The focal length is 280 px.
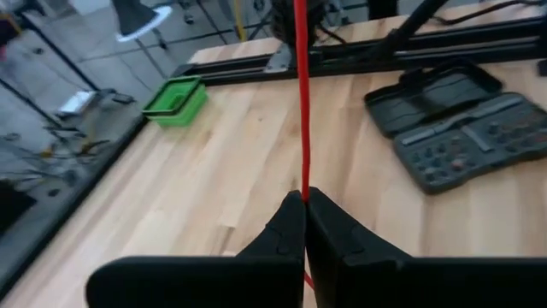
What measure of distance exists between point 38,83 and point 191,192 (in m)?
3.63

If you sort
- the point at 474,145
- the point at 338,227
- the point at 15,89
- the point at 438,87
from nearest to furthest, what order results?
the point at 338,227, the point at 474,145, the point at 438,87, the point at 15,89

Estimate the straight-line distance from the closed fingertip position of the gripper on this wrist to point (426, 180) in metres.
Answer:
0.25

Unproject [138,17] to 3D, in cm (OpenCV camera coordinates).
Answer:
(-86.6, -88.0, 173.5)

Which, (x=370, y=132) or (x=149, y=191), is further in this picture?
(x=149, y=191)

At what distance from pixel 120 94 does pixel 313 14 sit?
2.94 meters

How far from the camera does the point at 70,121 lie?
2671 millimetres

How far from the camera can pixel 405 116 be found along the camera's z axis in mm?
385

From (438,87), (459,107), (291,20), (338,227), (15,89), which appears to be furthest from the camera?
(15,89)

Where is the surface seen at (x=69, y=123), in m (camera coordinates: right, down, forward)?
(-1.994, -0.320, 2.651)

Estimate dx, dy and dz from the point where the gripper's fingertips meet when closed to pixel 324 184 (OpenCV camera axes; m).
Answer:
(0.055, 0.018, 0.263)

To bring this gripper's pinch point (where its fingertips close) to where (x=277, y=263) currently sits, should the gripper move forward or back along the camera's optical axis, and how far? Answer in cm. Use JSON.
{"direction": "back", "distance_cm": 7.5}

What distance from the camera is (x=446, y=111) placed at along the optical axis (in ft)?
1.16

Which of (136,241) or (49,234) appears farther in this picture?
(49,234)

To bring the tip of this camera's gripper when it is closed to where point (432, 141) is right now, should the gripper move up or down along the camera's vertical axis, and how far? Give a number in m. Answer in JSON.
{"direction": "up", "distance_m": 0.037}

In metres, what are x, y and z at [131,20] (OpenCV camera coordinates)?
(-0.913, -0.862, 1.732)

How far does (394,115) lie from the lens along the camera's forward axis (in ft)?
1.29

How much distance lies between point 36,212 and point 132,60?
2216 mm

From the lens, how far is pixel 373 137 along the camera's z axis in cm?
39.3

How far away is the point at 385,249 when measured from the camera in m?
0.06

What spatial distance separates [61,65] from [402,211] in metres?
3.29

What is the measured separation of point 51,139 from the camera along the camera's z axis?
9.286 ft

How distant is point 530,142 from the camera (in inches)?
11.49

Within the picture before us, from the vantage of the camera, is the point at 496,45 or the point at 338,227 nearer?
the point at 338,227

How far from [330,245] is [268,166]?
0.36 m

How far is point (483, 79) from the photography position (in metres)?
0.38

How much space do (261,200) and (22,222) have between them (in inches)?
96.89
